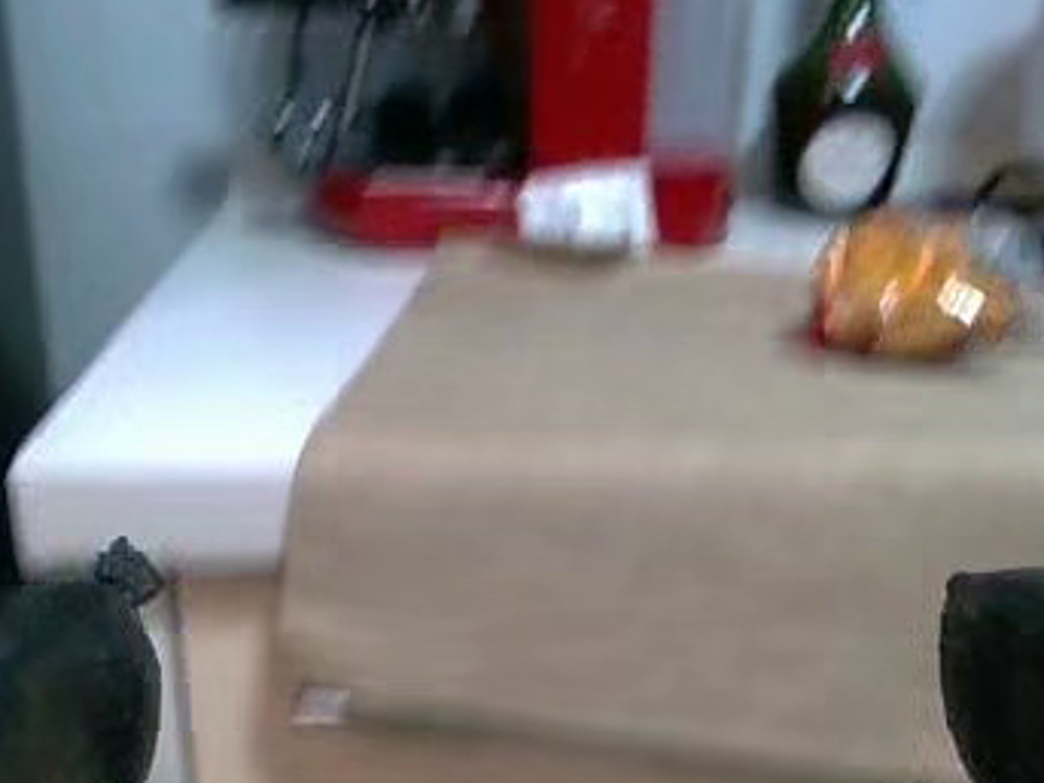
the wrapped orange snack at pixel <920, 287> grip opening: 0.08 metres
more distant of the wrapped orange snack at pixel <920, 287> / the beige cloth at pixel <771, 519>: the wrapped orange snack
